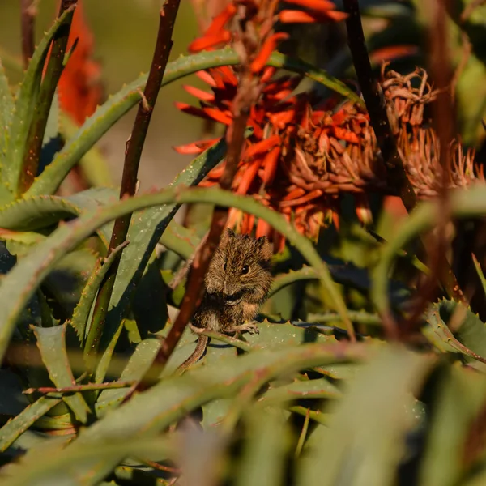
The depth at the thin stem at [80, 387] is 76.5 centimeters.
Measured from the camera, the farther of the green aloe leaf at [178, 402] and pixel [105, 340] is pixel [105, 340].
In camera coordinates, pixel [44, 266] has a depth of 62.7 centimeters.
Pixel [261, 108] sits 103.8 centimeters from the camera.
